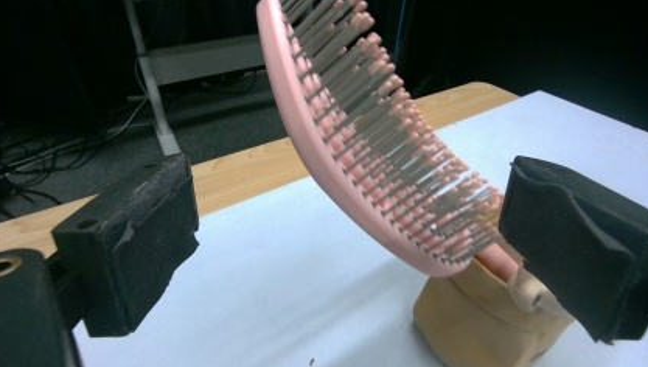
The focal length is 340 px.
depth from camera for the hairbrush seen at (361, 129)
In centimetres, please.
It's 9.4 cm away.

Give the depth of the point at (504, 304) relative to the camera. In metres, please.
Around 0.149 m.

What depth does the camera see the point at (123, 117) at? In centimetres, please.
It's 169.0 cm away.

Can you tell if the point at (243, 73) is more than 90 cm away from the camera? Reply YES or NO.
YES.

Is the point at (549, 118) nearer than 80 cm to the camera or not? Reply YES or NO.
YES.

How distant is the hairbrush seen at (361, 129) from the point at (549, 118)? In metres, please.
Straight line: 0.456 m.

